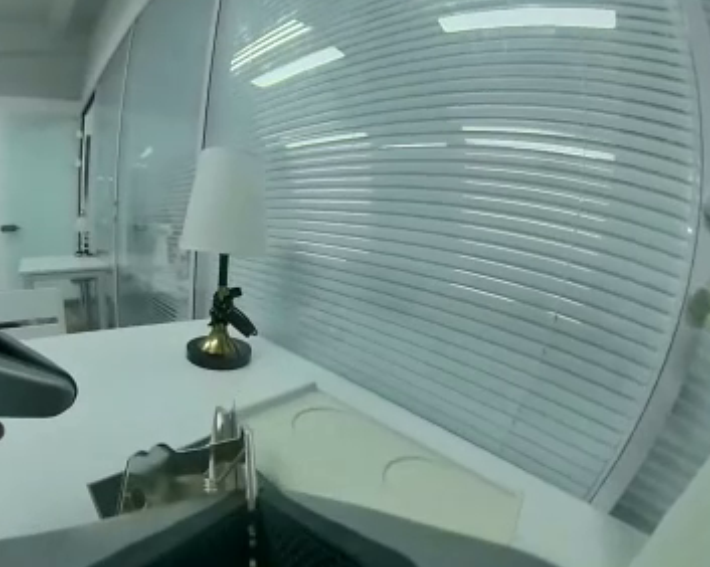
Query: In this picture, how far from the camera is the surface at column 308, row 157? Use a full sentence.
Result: The surface at column 308, row 157 lies at roughly 64.9 cm from the camera.
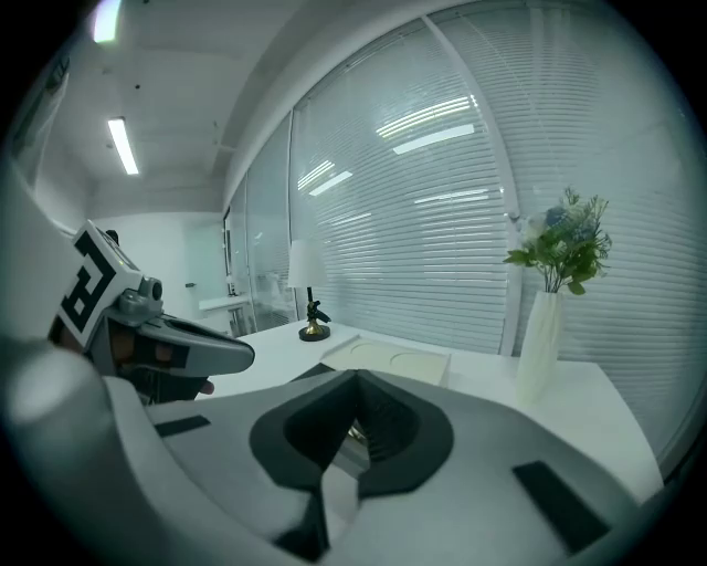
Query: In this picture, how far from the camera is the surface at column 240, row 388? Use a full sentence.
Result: The surface at column 240, row 388 lies at roughly 33.6 cm from the camera.
